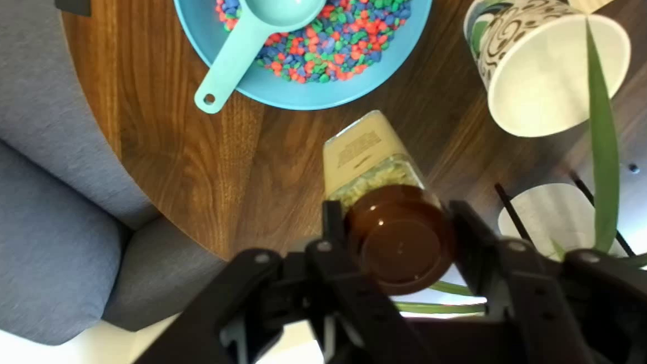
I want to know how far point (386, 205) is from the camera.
Maybe 15.2 centimetres.
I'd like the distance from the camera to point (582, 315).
Its depth is about 11.7 centimetres.
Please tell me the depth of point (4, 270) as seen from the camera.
106.6 centimetres or so.
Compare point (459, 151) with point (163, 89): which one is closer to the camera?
Point (163, 89) is closest.
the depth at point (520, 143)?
The depth is 44.7 centimetres.
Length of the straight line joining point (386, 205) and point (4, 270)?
approx 127.9 centimetres
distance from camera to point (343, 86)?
Its depth is about 33.3 centimetres.
